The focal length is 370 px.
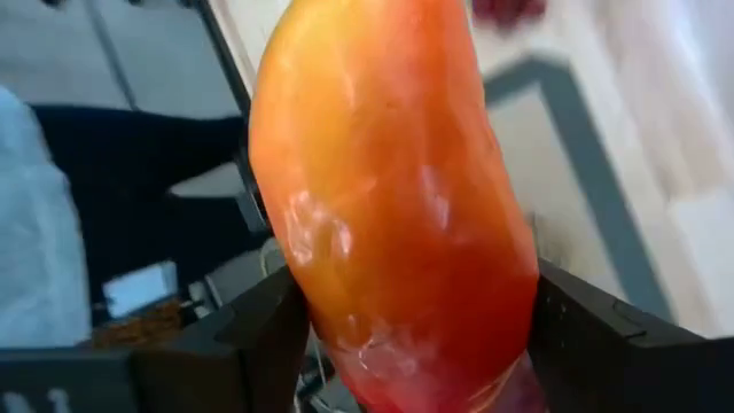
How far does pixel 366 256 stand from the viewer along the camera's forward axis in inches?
2.93

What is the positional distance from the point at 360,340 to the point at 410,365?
1.2 cm

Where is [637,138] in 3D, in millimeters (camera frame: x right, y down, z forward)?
(189, -50, 261)

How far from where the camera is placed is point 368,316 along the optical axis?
7.8 cm

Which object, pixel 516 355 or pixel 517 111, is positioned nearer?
pixel 516 355

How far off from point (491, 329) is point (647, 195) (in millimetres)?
256

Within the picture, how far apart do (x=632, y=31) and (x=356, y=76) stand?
0.895 feet

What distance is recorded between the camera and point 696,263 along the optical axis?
0.853ft

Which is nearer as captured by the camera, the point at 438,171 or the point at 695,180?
the point at 438,171

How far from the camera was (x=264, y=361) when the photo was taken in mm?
71

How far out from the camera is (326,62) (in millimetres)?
71

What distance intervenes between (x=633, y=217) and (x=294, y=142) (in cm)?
28.9

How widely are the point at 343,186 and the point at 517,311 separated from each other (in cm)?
4.8

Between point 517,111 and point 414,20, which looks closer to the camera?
point 414,20

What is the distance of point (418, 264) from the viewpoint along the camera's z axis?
0.245ft

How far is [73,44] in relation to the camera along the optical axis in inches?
61.69

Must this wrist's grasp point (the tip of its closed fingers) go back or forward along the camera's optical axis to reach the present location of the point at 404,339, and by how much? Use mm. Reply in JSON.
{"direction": "back", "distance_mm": 30}

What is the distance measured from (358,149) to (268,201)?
0.086 ft

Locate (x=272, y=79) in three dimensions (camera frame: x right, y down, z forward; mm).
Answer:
(-20, -27, 77)

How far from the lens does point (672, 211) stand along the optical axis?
0.26m

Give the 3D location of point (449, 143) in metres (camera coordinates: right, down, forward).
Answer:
(0.015, -0.013, 0.071)

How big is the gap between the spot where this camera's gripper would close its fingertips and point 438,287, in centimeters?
3.3

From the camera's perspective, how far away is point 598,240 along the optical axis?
0.29m

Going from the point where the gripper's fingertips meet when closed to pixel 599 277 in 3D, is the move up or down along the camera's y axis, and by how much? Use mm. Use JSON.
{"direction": "down", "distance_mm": 35}

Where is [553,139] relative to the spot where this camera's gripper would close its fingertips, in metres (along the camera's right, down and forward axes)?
(0.131, -0.073, 0.179)

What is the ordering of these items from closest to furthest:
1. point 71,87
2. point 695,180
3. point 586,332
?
point 586,332, point 695,180, point 71,87

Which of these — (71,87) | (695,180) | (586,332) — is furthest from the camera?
(71,87)
